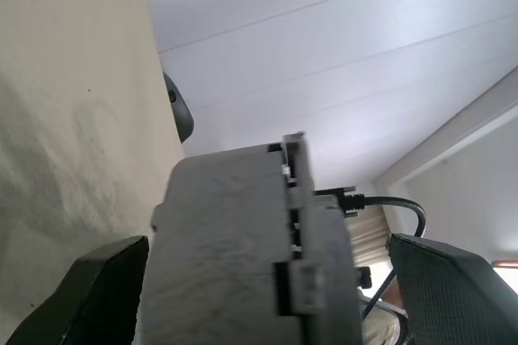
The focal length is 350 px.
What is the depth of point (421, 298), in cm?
8.5
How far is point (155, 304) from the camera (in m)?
0.07
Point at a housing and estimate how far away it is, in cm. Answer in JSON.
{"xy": [236, 296], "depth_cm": 7.2}
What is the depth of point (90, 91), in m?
0.30
